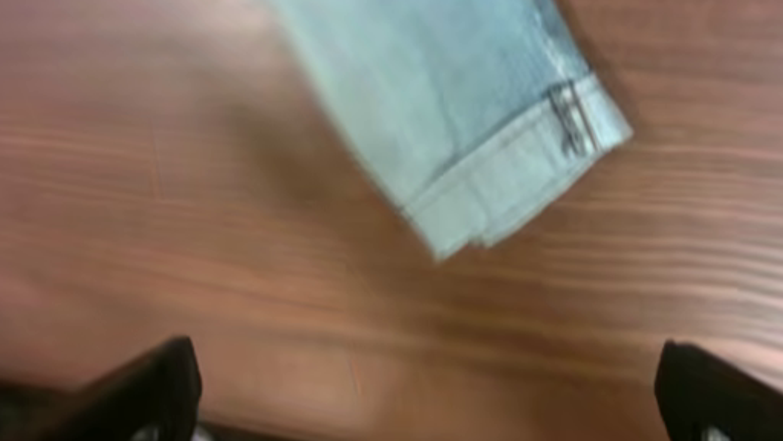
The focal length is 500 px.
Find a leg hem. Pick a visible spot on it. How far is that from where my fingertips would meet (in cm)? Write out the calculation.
Where the fingertips would meet: pixel (438, 362), depth ~ 9.5 cm
Leg hem: pixel (505, 190), depth ~ 27.5 cm
Ahead = object depth - fingertip depth = 27.5 - 9.5 = 18.0 cm
Right of the fingertips ~ 3.7 cm
Down from the fingertips ~ -2.9 cm
Straight-line distance = sqrt(ahead**2 + right**2 + down**2) = sqrt(18.0**2 + 3.7**2 + (-2.9)**2) = 18.6 cm
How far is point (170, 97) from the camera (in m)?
0.309
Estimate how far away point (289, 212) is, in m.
0.312
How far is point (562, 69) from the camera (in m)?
0.251
